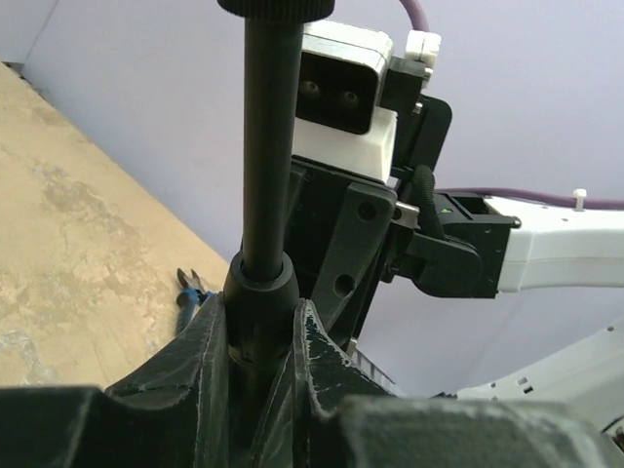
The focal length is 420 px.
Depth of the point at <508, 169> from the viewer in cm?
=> About 60.5 cm.
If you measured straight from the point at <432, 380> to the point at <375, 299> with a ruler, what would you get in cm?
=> About 16.8 cm.
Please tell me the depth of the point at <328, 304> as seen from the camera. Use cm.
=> About 18.0 cm.
